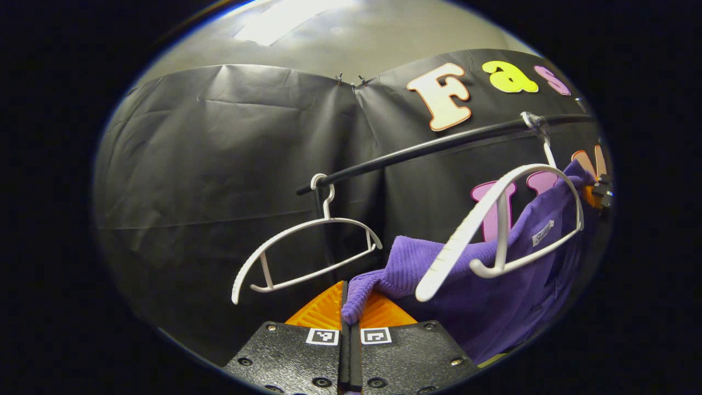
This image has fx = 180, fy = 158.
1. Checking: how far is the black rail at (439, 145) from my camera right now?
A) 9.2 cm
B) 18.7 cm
B) 18.7 cm
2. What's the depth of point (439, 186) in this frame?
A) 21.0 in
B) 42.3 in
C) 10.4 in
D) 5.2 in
A) 21.0 in
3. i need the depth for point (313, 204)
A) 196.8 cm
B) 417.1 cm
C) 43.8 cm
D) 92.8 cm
C) 43.8 cm
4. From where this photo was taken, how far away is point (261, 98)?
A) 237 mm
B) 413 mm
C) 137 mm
B) 413 mm
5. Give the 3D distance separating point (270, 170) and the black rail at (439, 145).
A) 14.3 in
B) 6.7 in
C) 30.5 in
A) 14.3 in
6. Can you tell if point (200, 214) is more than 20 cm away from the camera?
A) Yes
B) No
A) Yes
